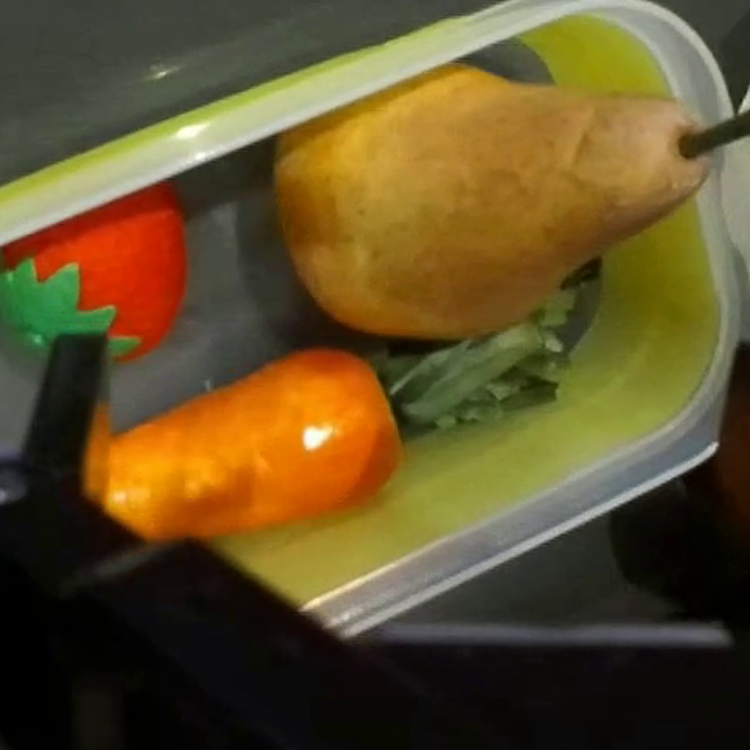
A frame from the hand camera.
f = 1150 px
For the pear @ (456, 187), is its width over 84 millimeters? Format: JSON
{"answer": false}
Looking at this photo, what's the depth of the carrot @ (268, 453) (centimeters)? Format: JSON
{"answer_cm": 26.2}
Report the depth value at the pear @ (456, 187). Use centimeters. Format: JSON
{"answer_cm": 22.4}
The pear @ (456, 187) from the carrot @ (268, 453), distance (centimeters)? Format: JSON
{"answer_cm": 7.8}
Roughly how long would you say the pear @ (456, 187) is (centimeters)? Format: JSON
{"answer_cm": 8.8}
